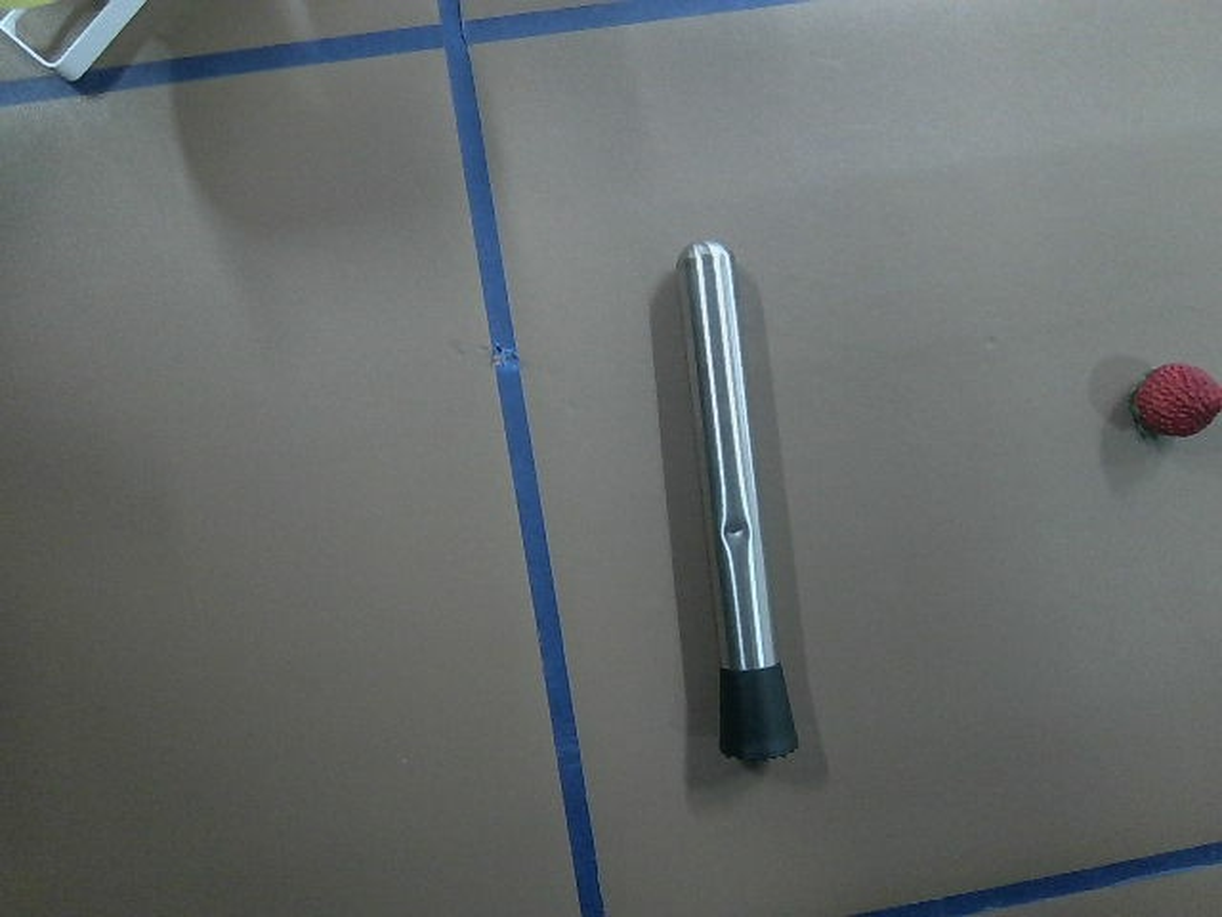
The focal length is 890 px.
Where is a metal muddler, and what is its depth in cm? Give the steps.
Location: (757, 717)
Edges: (691, 245), (760, 758)
Apparent span = √((760 − 691)² + (758 − 245)²) = 518 px
Physical span ≈ 20.6 cm
Distance = focal length × physical span / apparent span = 890 × 20.6 / 518 = 35.4 cm
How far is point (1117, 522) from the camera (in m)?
0.39
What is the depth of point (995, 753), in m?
0.38
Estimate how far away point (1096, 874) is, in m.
0.39
